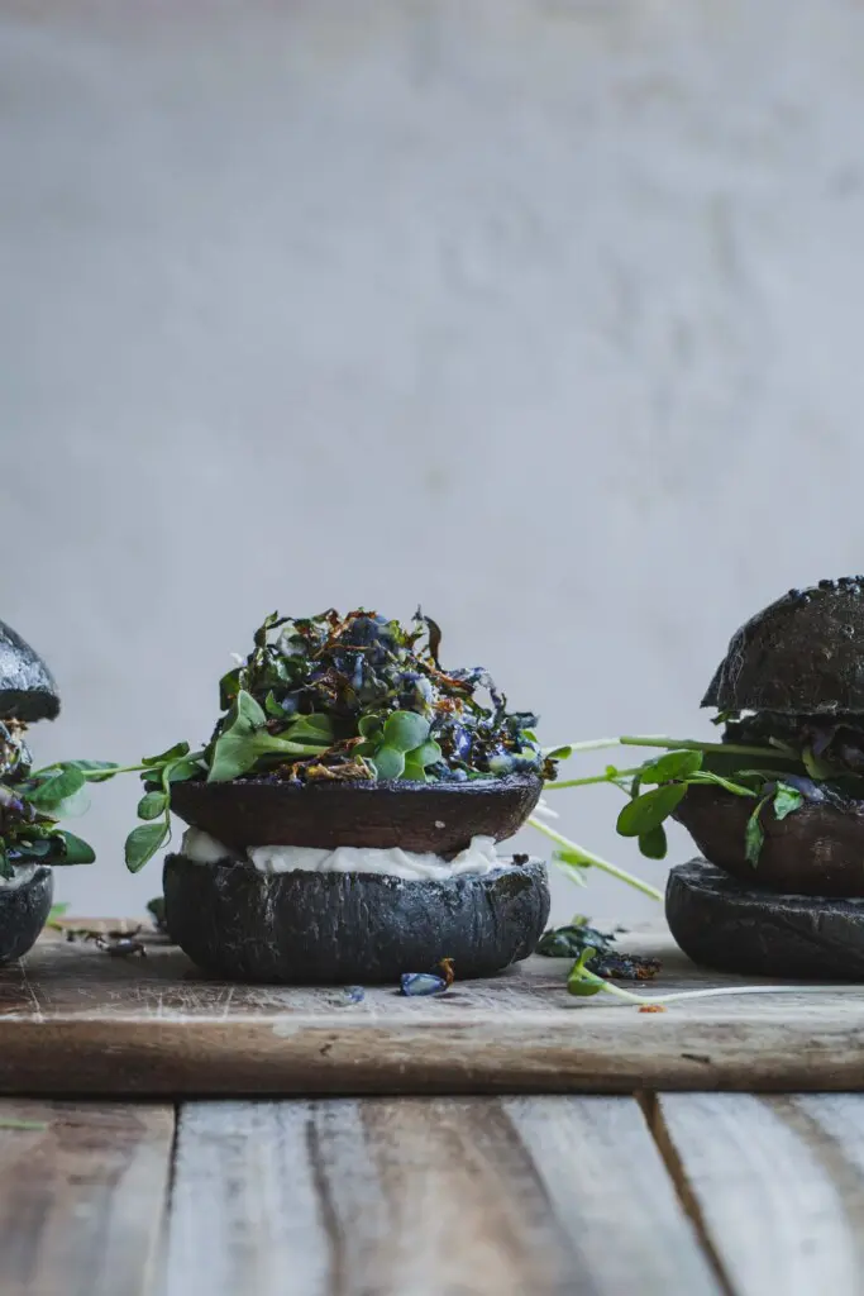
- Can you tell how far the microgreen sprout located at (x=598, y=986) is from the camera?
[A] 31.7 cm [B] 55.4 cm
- B
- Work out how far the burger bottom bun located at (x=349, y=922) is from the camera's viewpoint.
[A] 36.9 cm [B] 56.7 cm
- B
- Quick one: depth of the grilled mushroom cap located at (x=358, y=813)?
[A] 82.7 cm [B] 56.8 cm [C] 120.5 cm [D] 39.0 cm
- B
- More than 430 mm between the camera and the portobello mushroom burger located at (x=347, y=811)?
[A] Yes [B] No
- A
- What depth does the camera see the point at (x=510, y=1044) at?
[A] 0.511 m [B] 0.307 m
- A
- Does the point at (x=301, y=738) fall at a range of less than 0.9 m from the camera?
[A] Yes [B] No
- A
